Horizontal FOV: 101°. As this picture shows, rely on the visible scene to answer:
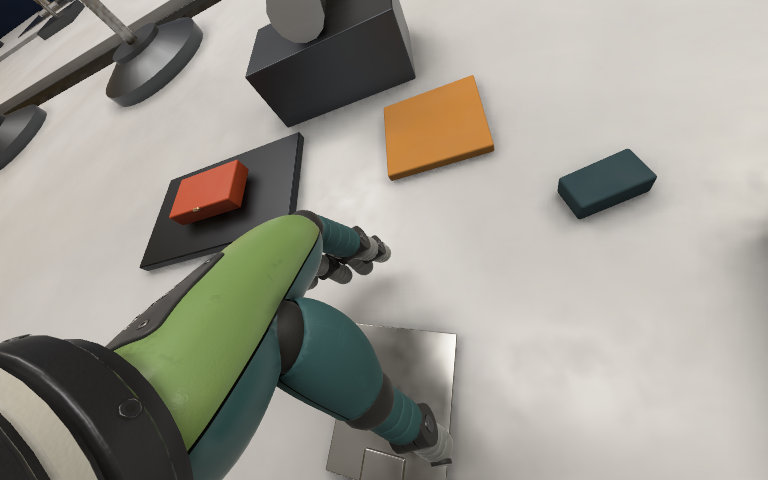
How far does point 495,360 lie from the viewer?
8.31 inches

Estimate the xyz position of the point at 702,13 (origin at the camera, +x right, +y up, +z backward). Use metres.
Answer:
(0.269, 0.192, -0.269)

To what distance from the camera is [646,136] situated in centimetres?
24.0

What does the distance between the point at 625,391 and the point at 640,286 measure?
0.212ft

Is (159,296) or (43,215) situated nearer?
(159,296)

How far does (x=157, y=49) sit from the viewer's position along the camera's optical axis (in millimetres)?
667

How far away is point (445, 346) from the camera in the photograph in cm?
22.2

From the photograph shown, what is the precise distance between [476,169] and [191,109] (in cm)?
54.1

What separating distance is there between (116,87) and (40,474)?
906mm

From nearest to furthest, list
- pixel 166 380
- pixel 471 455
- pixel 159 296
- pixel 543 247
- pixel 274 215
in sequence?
pixel 166 380
pixel 471 455
pixel 543 247
pixel 274 215
pixel 159 296

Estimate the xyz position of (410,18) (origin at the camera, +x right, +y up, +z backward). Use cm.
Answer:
(3.6, 30.2, -43.4)

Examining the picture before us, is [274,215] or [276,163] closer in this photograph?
[274,215]

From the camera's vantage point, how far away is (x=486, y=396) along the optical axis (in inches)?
8.03

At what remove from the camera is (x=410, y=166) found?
302mm

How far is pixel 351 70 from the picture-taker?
35.9cm

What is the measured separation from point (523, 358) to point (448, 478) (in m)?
0.09

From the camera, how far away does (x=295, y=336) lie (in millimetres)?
92

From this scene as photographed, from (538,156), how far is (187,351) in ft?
0.91

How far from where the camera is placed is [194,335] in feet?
0.24

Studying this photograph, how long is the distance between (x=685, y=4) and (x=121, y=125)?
2.955 feet

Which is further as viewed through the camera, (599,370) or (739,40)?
(739,40)

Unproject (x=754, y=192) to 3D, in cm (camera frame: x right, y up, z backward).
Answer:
(23.2, 3.0, -19.9)

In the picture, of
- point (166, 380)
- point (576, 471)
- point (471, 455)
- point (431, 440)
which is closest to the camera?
point (166, 380)
